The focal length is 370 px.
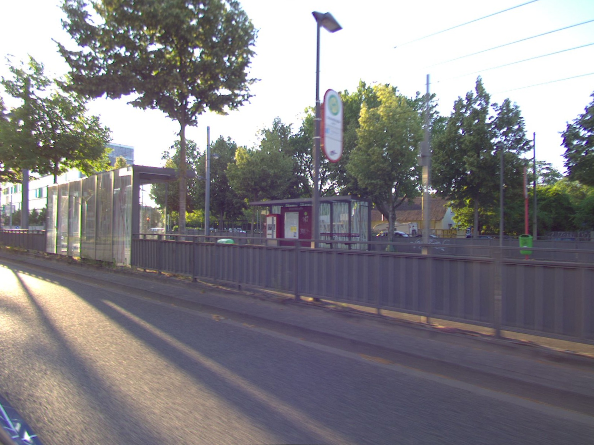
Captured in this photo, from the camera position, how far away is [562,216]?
135 feet

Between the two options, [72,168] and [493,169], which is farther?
[493,169]

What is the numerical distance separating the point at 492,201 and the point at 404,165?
1330 cm

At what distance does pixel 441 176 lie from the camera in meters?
25.2

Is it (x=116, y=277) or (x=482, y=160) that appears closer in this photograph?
(x=116, y=277)

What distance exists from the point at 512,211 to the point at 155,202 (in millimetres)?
38265

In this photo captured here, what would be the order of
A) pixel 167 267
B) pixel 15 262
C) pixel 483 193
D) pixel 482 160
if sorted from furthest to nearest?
pixel 483 193 → pixel 482 160 → pixel 15 262 → pixel 167 267

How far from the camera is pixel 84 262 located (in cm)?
1174

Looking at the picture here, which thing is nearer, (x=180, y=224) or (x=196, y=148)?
(x=180, y=224)

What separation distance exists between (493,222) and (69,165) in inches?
1612

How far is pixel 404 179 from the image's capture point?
17.0 meters

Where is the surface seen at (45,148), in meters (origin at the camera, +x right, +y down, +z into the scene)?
(-10.14, -2.91, 14.80)

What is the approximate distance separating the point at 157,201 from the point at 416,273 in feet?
95.5

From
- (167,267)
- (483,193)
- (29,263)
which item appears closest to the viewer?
(167,267)

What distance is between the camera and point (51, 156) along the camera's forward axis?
50.8ft

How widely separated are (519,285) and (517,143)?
80.7ft

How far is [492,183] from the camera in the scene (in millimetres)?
24357

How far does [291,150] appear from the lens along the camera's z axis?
4120 cm

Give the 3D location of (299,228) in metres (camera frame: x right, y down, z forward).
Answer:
(0.14, 0.37, 21.70)

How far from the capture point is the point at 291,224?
22.2 metres

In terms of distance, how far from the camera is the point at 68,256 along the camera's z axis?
12605 millimetres

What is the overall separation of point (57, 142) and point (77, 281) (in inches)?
361

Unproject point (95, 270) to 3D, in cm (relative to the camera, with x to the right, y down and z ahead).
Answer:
(-578, 133, 1054)
